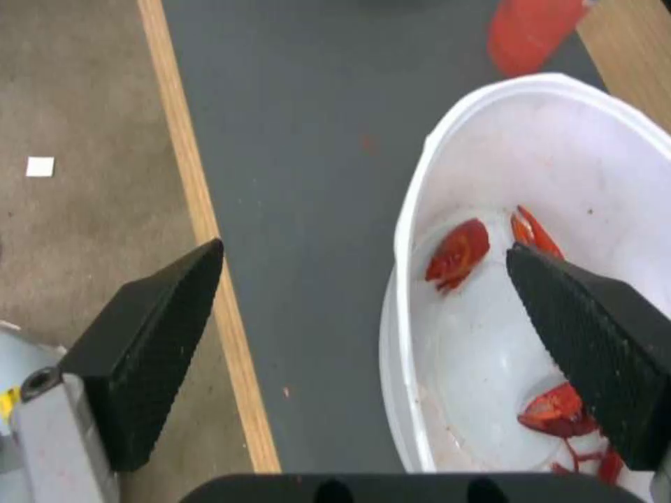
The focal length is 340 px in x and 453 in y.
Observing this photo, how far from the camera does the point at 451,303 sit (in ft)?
0.831

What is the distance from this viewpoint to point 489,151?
22.7cm

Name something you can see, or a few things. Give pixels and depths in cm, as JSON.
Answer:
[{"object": "bowl", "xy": [558, 153], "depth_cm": 23.4}]

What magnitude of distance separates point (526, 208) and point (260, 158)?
0.687 ft

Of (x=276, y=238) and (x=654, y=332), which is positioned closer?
(x=654, y=332)

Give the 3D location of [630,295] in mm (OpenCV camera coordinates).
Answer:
(74, 9, 85)

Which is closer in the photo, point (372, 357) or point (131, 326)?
point (131, 326)

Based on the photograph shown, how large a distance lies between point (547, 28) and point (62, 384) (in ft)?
1.155

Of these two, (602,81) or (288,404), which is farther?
(602,81)

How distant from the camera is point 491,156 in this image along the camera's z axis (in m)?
0.231

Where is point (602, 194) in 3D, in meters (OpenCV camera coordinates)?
(0.187, -0.029, 0.237)

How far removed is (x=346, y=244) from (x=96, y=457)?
7.73 inches

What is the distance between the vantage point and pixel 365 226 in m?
0.256

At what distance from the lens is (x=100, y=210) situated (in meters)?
0.965

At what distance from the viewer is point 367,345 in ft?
0.770

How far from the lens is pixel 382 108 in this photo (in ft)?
0.938

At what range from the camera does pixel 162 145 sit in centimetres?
105.2

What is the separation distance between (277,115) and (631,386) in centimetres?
24.2
